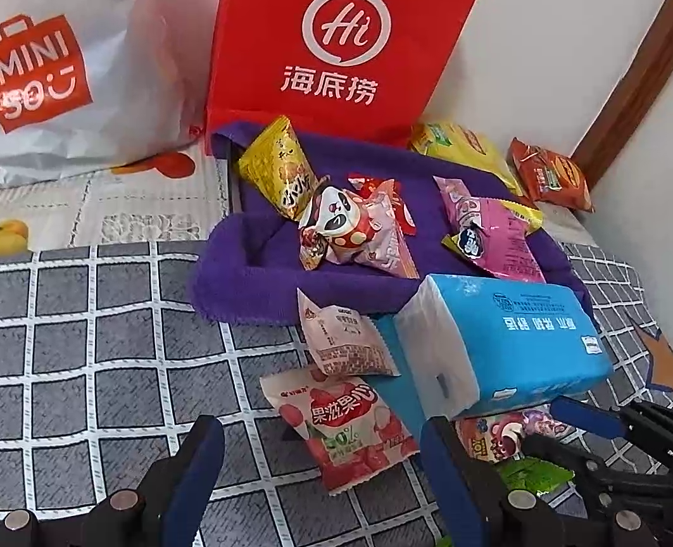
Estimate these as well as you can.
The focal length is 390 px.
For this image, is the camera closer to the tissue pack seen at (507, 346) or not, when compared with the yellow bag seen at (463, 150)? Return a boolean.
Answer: True
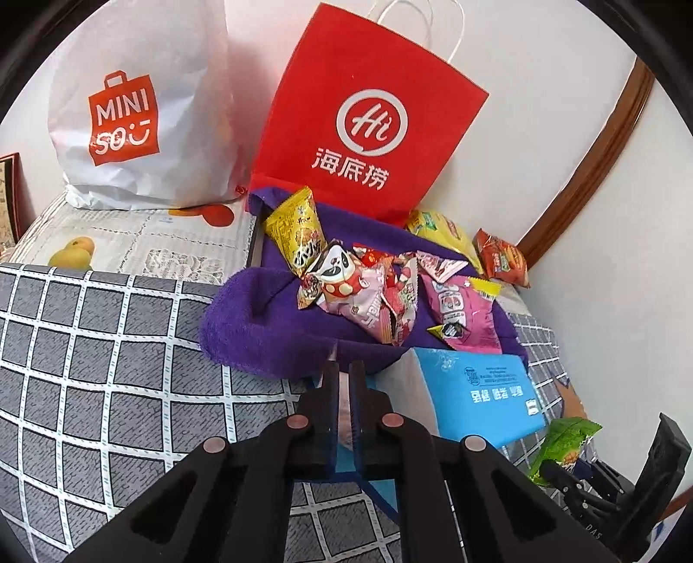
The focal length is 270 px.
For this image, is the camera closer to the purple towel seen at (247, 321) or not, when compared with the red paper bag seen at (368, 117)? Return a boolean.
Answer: True
